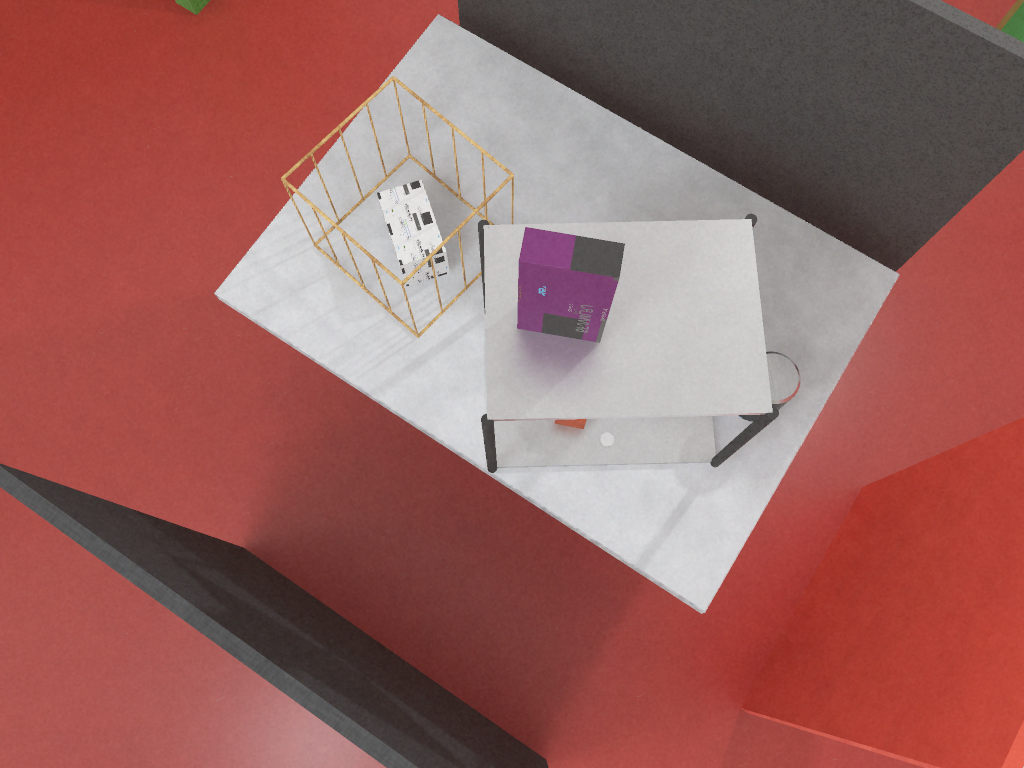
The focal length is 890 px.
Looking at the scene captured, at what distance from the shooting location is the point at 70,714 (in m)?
2.07

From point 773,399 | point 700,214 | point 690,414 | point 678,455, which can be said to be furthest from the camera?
point 700,214

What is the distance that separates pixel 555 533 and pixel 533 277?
139.7cm

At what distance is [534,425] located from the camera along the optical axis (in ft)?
4.21

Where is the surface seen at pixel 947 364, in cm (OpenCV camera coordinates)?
(113.0, -5.1, 230.6)

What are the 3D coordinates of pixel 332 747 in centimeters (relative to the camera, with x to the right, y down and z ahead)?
(-41.3, 83.7, 204.8)

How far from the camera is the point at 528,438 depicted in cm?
127.8

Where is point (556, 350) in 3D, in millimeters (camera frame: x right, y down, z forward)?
(51, -38, 1016)

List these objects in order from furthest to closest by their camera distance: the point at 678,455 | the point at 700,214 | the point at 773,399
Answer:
the point at 700,214, the point at 678,455, the point at 773,399

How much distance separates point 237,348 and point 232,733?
94.0 cm

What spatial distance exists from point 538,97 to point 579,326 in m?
0.61

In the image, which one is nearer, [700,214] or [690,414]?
[690,414]

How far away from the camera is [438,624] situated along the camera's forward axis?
2.12m

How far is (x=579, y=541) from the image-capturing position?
2.18 m

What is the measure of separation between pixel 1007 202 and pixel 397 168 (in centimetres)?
185.9

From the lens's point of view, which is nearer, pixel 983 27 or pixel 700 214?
pixel 983 27

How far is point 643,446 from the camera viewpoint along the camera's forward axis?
1275mm

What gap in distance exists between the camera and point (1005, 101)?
3.498ft

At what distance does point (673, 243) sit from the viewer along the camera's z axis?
41.47 inches

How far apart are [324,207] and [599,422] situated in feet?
1.78

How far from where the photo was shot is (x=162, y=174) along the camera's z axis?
8.051 ft

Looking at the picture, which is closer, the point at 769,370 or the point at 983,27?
the point at 983,27

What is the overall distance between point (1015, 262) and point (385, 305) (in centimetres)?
187.5
